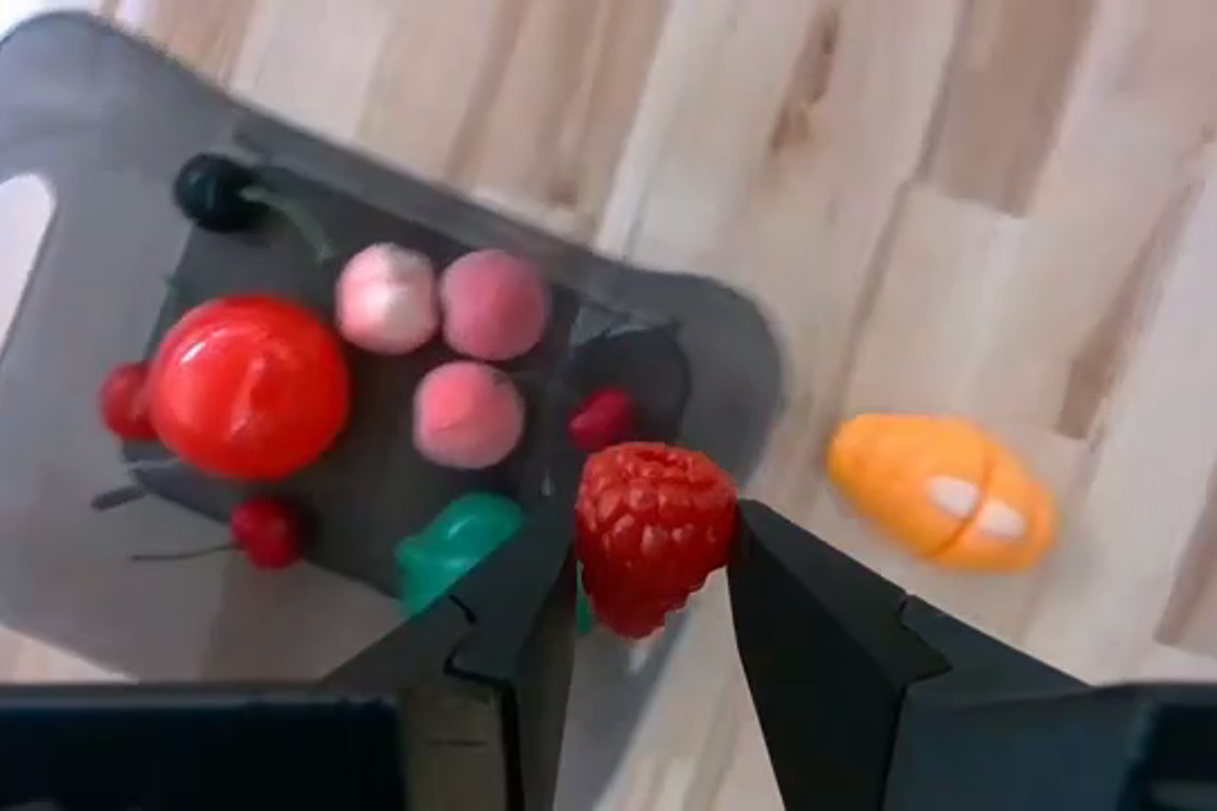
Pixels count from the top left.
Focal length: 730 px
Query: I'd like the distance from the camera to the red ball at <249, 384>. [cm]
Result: Estimated at 20.1 centimetres.
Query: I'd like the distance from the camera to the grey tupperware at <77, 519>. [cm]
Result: Estimated at 25.2 centimetres.
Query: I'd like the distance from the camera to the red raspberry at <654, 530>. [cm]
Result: Estimated at 9.9 centimetres.
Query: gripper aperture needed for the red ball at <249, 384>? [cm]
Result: My estimate is 5.5 centimetres.
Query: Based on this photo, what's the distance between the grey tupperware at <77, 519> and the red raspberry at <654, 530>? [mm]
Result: Straight line: 244 millimetres.
